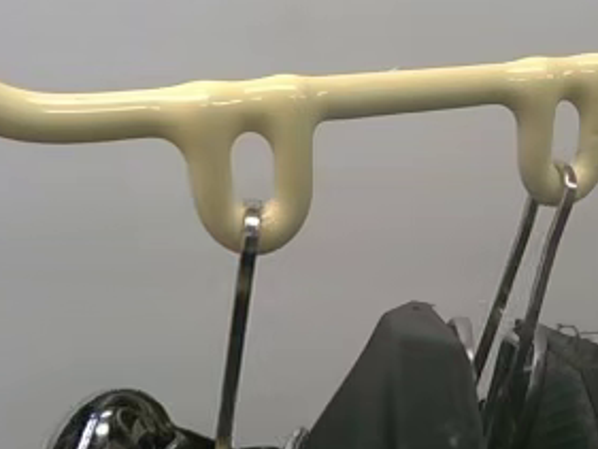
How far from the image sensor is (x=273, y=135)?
0.104m

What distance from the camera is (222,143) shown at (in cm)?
10.1

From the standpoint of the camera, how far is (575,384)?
7.8 centimetres

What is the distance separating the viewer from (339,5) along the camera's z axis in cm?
63.2

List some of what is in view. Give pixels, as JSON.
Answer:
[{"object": "clip", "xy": [511, 281]}]

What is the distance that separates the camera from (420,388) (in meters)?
0.075

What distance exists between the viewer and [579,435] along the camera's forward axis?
7.2 cm

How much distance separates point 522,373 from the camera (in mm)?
89

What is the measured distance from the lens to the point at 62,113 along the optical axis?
0.311 feet
